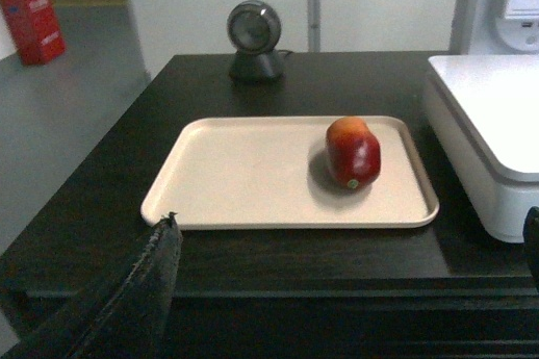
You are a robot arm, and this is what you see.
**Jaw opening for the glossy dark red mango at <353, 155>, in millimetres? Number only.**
57

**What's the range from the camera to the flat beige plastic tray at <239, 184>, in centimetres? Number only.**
47.5

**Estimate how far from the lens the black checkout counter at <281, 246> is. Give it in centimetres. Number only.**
39.6

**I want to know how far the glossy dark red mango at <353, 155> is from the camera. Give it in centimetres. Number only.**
43.2

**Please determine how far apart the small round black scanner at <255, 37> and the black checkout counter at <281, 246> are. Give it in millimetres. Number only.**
426

